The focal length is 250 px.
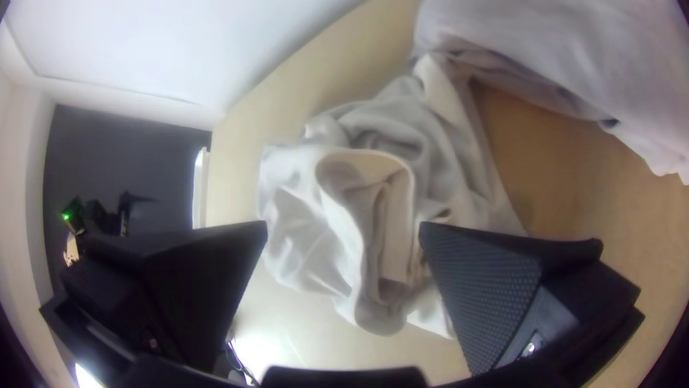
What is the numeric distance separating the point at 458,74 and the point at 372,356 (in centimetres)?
28.1

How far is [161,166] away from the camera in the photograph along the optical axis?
145.6cm

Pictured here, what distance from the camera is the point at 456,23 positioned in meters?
0.136

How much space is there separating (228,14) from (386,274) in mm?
673

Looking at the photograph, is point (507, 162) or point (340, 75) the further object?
point (340, 75)

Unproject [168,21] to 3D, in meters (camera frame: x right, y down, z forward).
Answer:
(-0.504, -0.409, 0.475)

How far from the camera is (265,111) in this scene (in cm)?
46.4

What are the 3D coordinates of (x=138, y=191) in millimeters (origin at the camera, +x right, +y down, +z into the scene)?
(-1488, 193, 1308)

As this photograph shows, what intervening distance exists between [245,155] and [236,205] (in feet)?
0.398

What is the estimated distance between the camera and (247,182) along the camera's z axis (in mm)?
488

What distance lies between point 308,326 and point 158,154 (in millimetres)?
1789

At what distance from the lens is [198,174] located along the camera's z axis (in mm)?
1153

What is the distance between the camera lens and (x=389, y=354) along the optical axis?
194 mm

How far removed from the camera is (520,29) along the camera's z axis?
0.104 meters

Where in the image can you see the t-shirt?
[372, 208]

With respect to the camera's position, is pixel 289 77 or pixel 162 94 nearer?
pixel 289 77

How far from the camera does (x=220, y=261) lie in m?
0.068

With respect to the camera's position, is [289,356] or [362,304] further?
[289,356]
